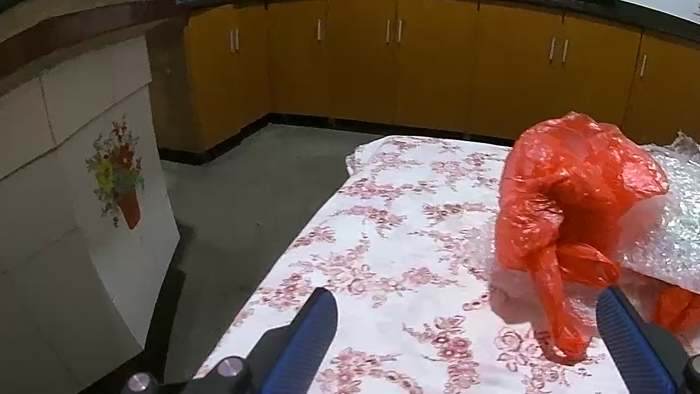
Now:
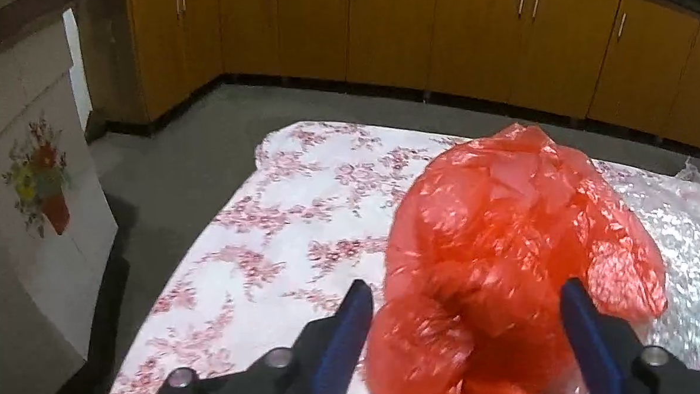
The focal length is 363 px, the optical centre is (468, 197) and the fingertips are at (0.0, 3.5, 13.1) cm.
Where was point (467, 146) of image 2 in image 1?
[545, 123]
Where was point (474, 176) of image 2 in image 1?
[552, 139]
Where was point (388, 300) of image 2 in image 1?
[505, 203]
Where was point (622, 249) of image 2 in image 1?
[641, 170]
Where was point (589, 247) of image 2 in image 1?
[622, 169]
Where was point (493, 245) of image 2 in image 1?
[569, 166]
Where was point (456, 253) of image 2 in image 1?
[549, 170]
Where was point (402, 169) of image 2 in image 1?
[481, 165]
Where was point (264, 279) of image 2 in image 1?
[392, 225]
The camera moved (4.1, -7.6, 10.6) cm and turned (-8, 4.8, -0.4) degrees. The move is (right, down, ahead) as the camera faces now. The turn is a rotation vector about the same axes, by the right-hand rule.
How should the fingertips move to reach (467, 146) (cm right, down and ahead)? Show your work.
Match in image 1: (545, 123)
Lens distortion: small
Without the rotation = (545, 123) rotated by (8, -4.8, 0.4) degrees = (517, 70)
Disparity in y = 70 - 146 = -76 px
Pixels from centre = 70 - 197 = -127 px
Depth = (focal length * move down - pixels from centre * move ahead) / disparity = (363 * (-7.6) - (-127) * 10.6) / (-76) = (-2758.8 - (-1346.2)) / (-76) = -1412.6 / (-76) = 18.6 cm
Right of the camera = (x - centre x) * depth / focal length = (467 - 468) * 18.6 / 363 = -0.1 cm
Down from the camera = (y - centre y) * depth / focal length = (146 - 197) * 18.6 / 363 = -2.6 cm
Offset = (right, down, depth) - fingertips = (-0.1, -2.6, 18.6) - (0.0, 3.5, 13.1) = (-0.1, -6.1, 5.5) cm
If I closed now, would that point be between the fingertips? no
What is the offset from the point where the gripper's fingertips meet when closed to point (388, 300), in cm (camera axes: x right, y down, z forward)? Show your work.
Match in image 1: (505, 203)
Lens distortion: small
Without the rotation = (505, 203) rotated by (8, -4.8, 0.4) degrees = (475, 152)
Disparity in y = 152 - 300 = -148 px
Pixels from centre = 152 - 197 = -45 px
Depth = (focal length * move down - pixels from centre * move ahead) / disparity = (363 * (-7.6) - (-45) * 10.6) / (-148) = (-2758.8 - (-477)) / (-148) = -2281.8 / (-148) = 15.4 cm
Right of the camera ~ -3.6 cm
Down from the camera ~ 4.6 cm
Offset = (right, down, depth) - fingertips = (-3.6, 4.6, 15.4) - (0.0, 3.5, 13.1) = (-3.6, 1.1, 2.3) cm
If I closed now, would that point be between the fingertips? no
